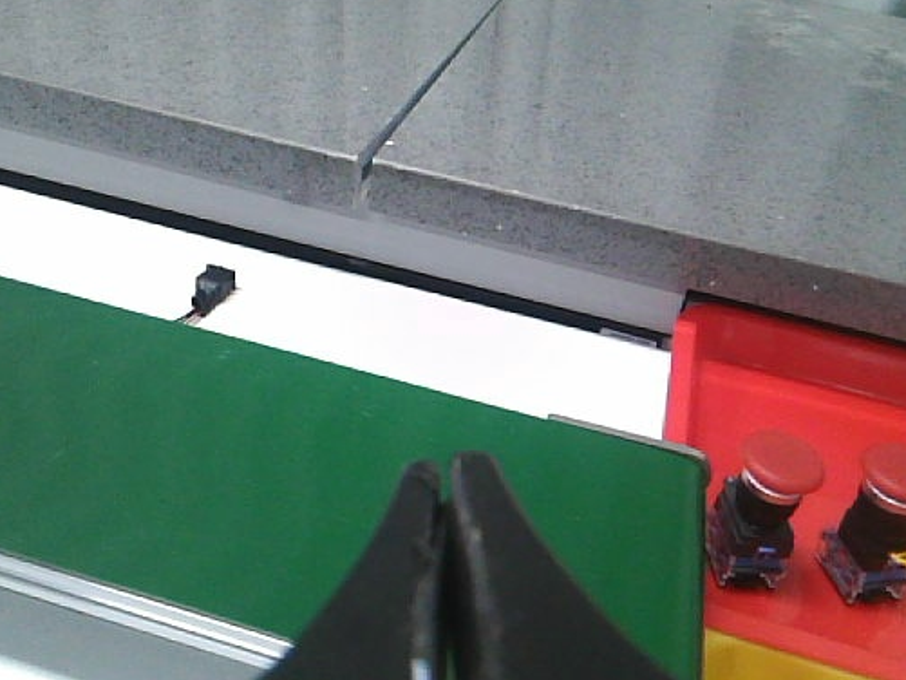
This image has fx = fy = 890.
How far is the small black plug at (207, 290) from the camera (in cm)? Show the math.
Physical size ≈ 3.4 cm
Edge pixels: (194, 304), (229, 269)
Size in pixels = √((229 − 194)² + (304 − 269)²) = 49 px
Distance from the camera = focal length × physical size / size in pixels = 890 × 3.4 / 49 = 61.8 cm
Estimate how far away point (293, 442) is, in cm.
39.9
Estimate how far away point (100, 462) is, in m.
0.378
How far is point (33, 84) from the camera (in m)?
0.617
